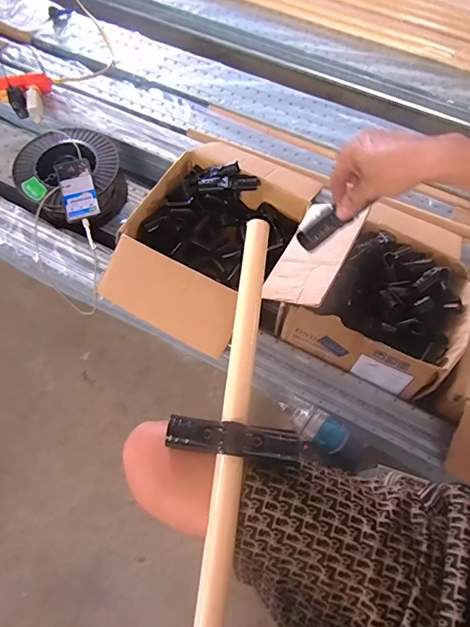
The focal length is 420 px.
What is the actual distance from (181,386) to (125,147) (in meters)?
0.61

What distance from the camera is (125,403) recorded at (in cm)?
91.7

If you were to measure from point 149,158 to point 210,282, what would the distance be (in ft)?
1.44

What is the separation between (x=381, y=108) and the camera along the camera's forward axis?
1416mm

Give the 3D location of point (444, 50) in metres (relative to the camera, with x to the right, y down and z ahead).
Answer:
(0.644, -0.811, 1.282)

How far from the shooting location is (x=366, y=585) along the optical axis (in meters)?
0.39

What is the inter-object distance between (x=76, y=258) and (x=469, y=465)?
0.86 meters

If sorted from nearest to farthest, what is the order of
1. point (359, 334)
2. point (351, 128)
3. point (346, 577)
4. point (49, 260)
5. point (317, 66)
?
point (346, 577), point (359, 334), point (49, 260), point (351, 128), point (317, 66)

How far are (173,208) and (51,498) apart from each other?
2.074 ft

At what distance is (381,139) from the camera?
0.43m

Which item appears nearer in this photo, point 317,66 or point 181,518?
point 181,518

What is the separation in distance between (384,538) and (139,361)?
663 mm

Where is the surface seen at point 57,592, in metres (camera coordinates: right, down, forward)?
(-0.315, 0.494, 0.761)

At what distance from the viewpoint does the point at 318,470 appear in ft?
1.47

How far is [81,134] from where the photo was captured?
1022 millimetres

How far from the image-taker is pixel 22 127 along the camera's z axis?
1152 millimetres

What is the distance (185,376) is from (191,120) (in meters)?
0.72

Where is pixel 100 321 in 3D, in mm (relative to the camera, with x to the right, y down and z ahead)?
(-312, 18, 979)

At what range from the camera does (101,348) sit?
3.147 feet

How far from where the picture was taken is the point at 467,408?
2.407ft

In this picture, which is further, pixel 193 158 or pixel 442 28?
pixel 442 28

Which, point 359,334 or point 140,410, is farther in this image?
point 140,410

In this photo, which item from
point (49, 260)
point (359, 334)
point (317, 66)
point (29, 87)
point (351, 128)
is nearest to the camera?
point (359, 334)
